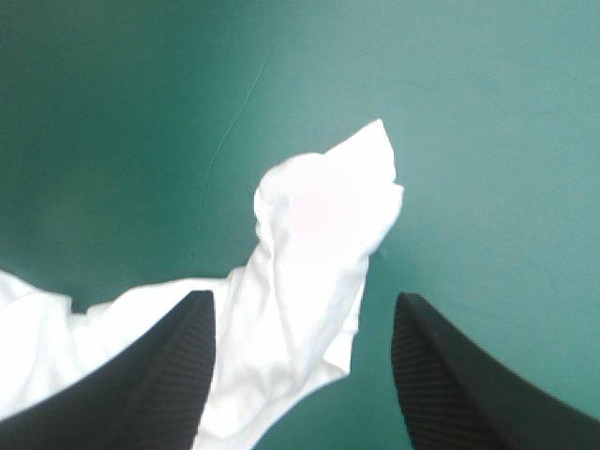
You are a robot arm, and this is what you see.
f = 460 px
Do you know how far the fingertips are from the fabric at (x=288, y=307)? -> 8.2 cm, roughly.
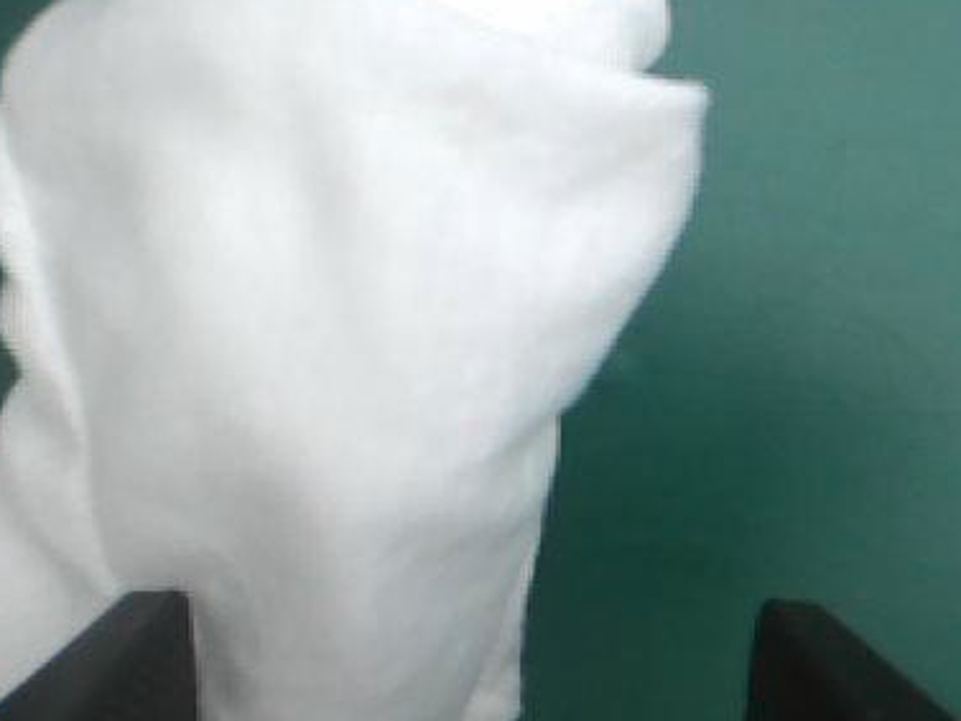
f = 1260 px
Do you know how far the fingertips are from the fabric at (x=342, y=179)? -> 5.1 cm, roughly.
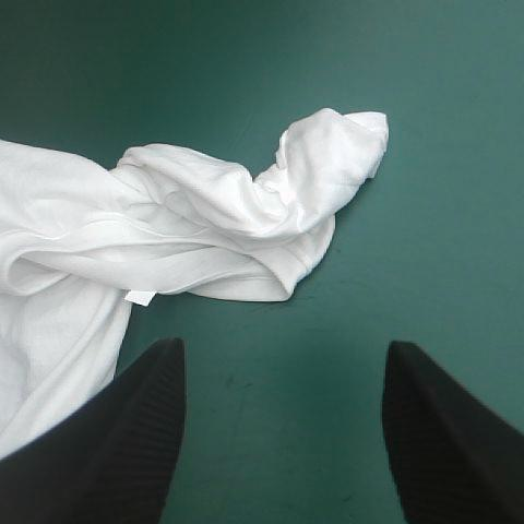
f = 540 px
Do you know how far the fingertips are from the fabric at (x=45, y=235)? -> 30.8 cm, roughly.
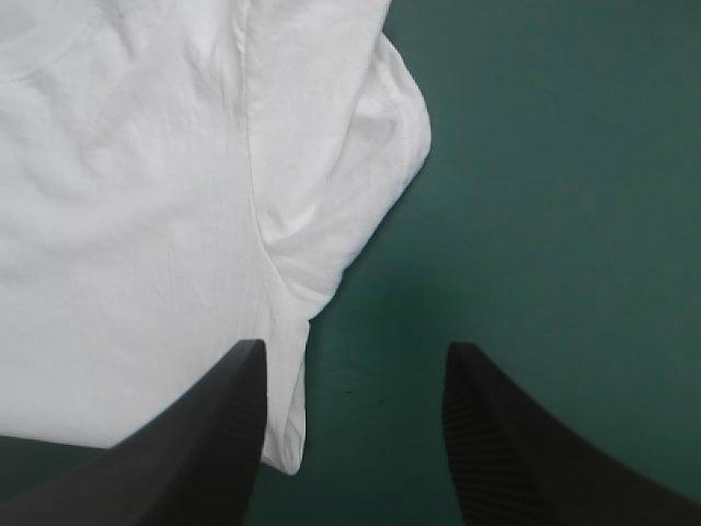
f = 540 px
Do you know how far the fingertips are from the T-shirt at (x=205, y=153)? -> 22.6 cm, roughly.
